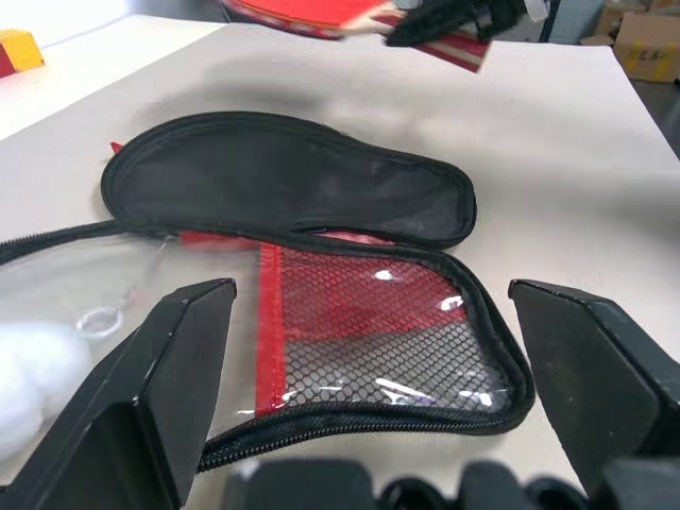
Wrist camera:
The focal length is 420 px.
What's the length of the vector from the open case at (319, 202) to pixel (306, 213)?
About 0.017 m.
If you measured from the camera, would pixel (610, 419) or pixel (672, 302) be closer?
Pixel (610, 419).
What's the range from the camera to the open case at (319, 202)?
About 0.288 m.
distance camera pixel (177, 179)
About 0.301 m.
